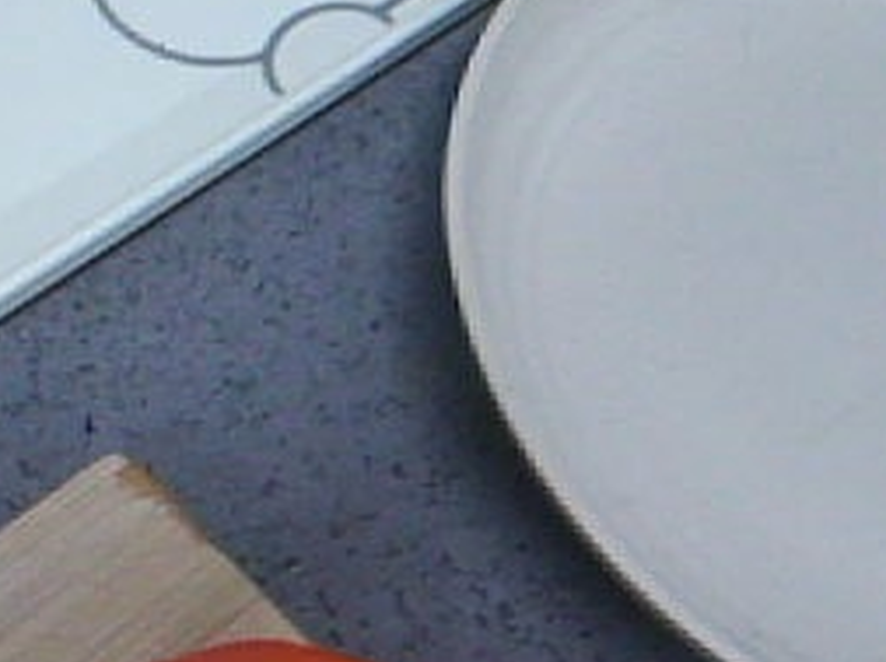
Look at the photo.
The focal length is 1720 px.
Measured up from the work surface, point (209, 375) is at 0.00 m.
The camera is 0.25 m above the work surface.
